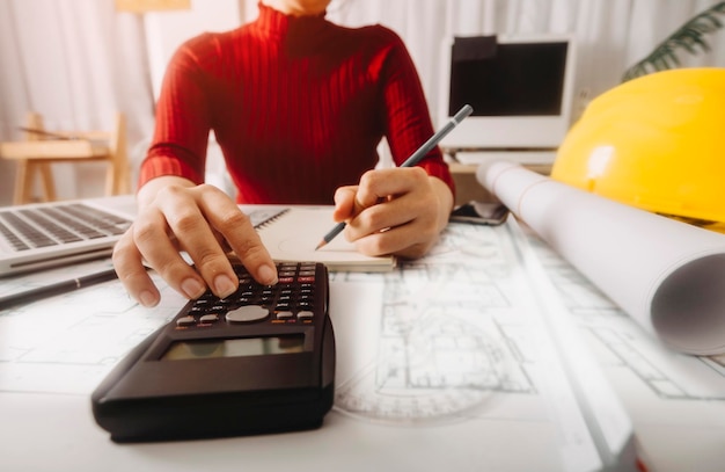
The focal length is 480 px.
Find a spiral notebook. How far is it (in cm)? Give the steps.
Location: (307, 236)
Opposite edges: (260, 223), (392, 269)
Apparent size = √((392 - 260)² + (269 - 223)²) = 140 px
Actual size ≈ 10.5 cm
Depth = focal length · actual size / apparent size = 480 · 10.5 / 140 = 36.0 cm
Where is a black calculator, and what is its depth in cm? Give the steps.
Location: (228, 364)
Opposite edges: (99, 422), (330, 322)
Apparent size = √((330 - 99)² + (422 - 322)²) = 252 px
Actual size ≈ 9.4 cm
Depth = focal length · actual size / apparent size = 480 · 9.4 / 252 = 17.9 cm
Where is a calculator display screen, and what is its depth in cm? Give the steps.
Location: (234, 347)
Opposite edges: (161, 356), (304, 342)
Apparent size = √((304 - 161)² + (356 - 342)²) = 144 px
Actual size ≈ 5.9 cm
Depth = focal length · actual size / apparent size = 480 · 5.9 / 144 = 19.7 cm
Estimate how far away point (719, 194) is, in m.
0.286
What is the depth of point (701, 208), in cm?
29.3
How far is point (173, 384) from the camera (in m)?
0.171
